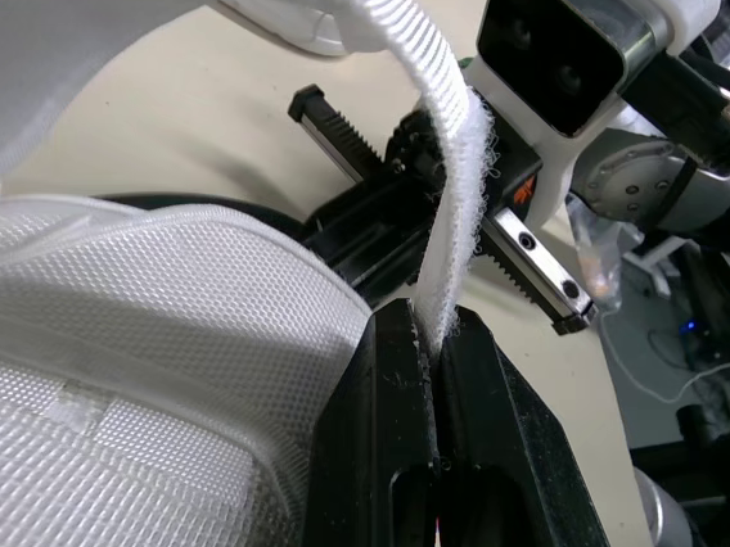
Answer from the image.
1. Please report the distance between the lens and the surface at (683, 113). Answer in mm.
118 mm
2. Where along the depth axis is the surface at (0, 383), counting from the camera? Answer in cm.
8 cm
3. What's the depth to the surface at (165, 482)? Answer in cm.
8 cm
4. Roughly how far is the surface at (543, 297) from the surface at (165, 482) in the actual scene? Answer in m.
0.12 m
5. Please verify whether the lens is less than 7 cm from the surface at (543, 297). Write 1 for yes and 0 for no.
0
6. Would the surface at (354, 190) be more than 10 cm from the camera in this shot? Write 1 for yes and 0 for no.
1
